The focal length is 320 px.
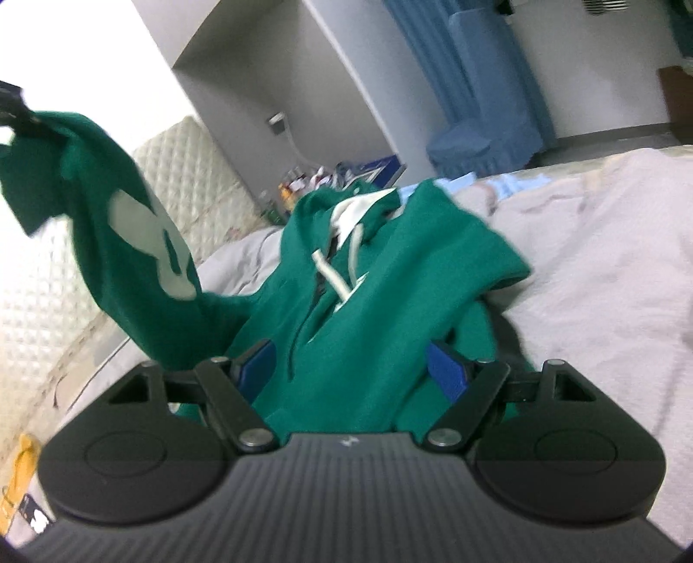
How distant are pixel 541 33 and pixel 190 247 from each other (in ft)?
7.041

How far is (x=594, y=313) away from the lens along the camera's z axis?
21.2 cm

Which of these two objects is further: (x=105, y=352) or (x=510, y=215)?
(x=105, y=352)

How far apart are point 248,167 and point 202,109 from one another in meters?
0.332

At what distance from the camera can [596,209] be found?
292 millimetres

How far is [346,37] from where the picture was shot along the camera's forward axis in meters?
1.145

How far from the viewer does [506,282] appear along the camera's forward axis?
0.862 feet

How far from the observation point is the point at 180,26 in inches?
32.91

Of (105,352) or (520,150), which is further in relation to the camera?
(520,150)

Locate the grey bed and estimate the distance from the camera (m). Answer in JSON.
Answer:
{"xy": [607, 260], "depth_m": 0.239}

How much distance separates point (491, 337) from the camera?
202mm

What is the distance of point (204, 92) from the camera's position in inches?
44.30

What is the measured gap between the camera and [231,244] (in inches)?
32.65

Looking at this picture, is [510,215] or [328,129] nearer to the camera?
[510,215]

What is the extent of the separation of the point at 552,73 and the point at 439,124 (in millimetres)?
845

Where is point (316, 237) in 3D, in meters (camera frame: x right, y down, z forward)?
(-0.067, -0.059, 0.642)

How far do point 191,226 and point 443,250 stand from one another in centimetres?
97.9

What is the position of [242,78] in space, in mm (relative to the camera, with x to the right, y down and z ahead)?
(-507, -884, 1264)
